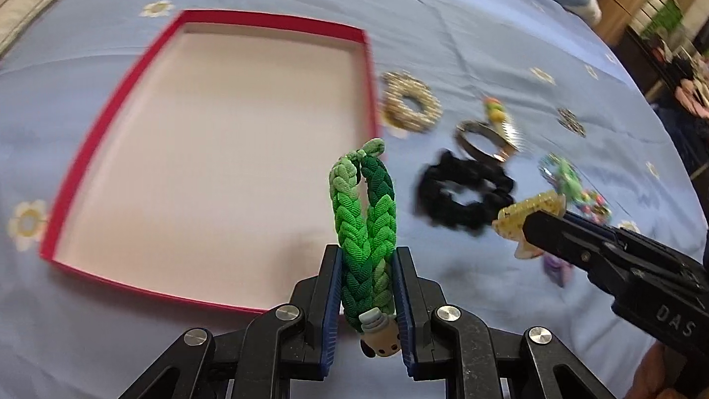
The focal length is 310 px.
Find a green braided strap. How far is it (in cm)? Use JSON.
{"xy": [368, 244], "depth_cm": 12.2}
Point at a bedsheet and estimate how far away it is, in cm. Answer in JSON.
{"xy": [530, 49], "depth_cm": 49.1}
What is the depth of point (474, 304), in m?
0.19
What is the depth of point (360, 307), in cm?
11.1
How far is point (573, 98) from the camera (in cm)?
44.3
